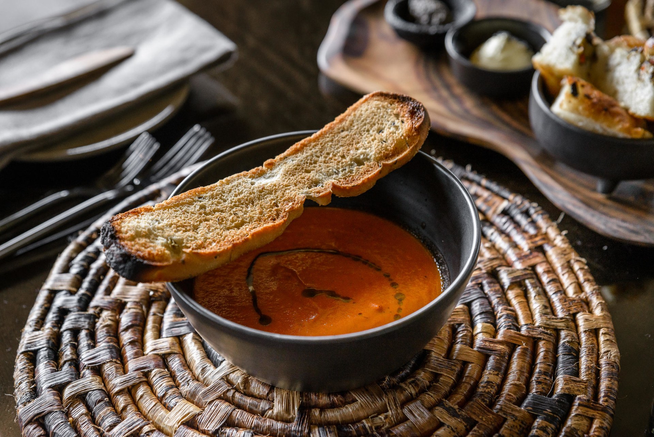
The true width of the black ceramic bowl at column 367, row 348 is 13.6 cm.
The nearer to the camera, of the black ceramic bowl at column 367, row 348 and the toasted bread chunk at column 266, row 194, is the black ceramic bowl.
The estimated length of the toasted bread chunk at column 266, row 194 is 18.0 cm.
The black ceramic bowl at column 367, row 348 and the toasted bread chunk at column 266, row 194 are 11.0 cm apart.
